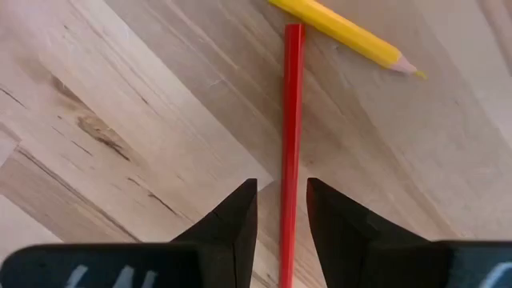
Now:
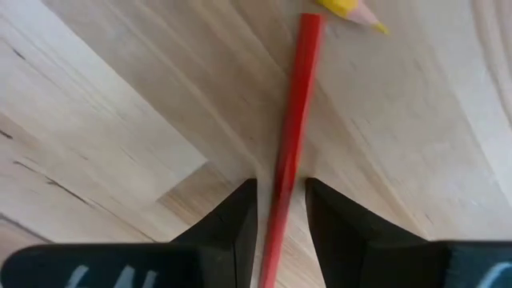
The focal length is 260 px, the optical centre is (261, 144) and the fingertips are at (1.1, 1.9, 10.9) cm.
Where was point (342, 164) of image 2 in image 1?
[390, 185]
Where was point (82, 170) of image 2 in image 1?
[174, 185]
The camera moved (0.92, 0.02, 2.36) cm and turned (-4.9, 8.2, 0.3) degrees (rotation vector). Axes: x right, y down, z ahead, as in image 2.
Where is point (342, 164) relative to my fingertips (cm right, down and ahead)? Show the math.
Match in image 1: (390, 185)
Lens distortion: small
With the camera's turn undone = (390, 185) rotated by (4.9, -8.2, -0.3) degrees = (346, 160)
Disparity in x = 346 − 342 = 4 px, too small to triangulate
Depth by eye ≈ 10.3 cm
Right of the camera = (x − centre x) × depth / focal length = (342 − 261) × 10.3 / 260 = 3.2 cm
Down from the camera = (y − centre y) × depth / focal length = (164 − 144) × 10.3 / 260 = 0.8 cm
Offset = (right, down, depth) − fingertips = (3.2, 0.8, 10.3) − (1.1, 1.9, 10.9) = (2.1, -1.1, -0.6) cm
Is that point where the fingertips would close? maybe
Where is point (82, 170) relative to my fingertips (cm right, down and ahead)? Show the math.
Match in image 1: (174, 185)
Lens distortion: small
With the camera's turn undone = (174, 185) rotated by (4.9, -8.2, -0.3) degrees = (132, 165)
Disparity in x = 132 − 82 = 50 px
Pixels from centre = 132 − 261 = -129 px
Depth = (focal length × move right − pixels from centre × move ahead) / disparity = (260 × 0.92 − (-129) × 2.36) / 50 = (239.2 − (-304.44)) / 50 = 543.64 / 50 = 10.9 cm
Right of the camera = (x − centre x) × depth / focal length = (82 − 261) × 10.9 / 260 = -7.5 cm
Down from the camera = (y − centre y) × depth / focal length = (170 − 144) × 10.9 / 260 = 1.1 cm
Offset = (right, down, depth) − fingertips = (-7.5, 1.1, 10.9) − (1.1, 1.9, 10.9) = (-8.6, -0.8, 0.0) cm
Is that point where the fingertips would close? no
